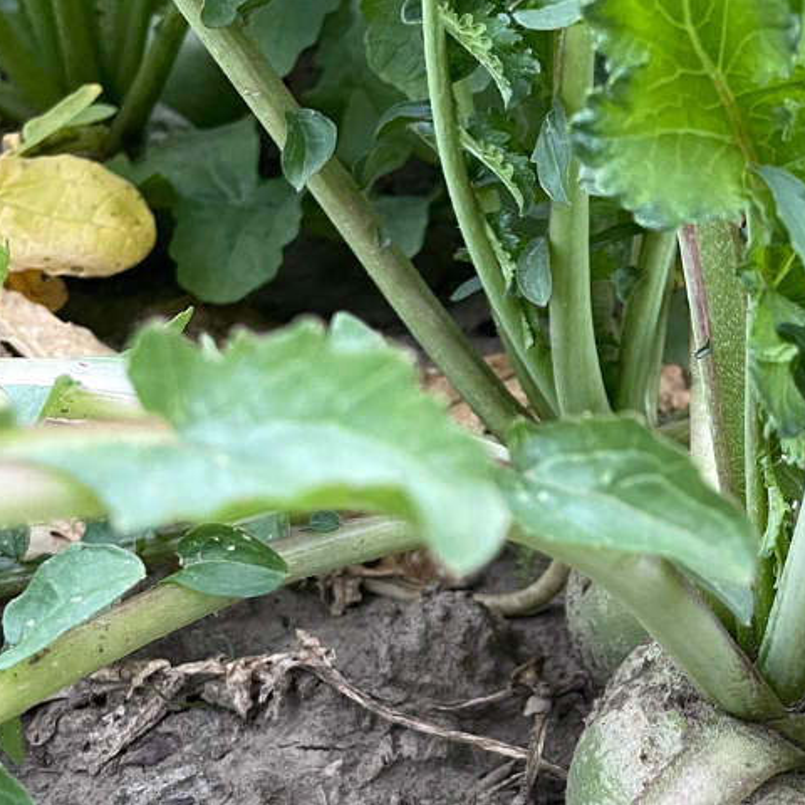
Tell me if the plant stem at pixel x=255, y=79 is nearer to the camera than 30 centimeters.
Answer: no
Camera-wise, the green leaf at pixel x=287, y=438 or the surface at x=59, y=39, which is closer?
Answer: The green leaf at pixel x=287, y=438 is closer to the camera.
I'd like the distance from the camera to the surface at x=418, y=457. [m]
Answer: It's roughly 0.359 meters from the lens.
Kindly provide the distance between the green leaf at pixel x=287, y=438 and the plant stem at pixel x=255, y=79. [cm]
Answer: Estimated: 26.5 centimeters.
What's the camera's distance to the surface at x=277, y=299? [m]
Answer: Maybe 0.822 meters.
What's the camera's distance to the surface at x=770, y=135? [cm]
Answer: The surface at x=770, y=135 sits about 48.4 centimeters away.
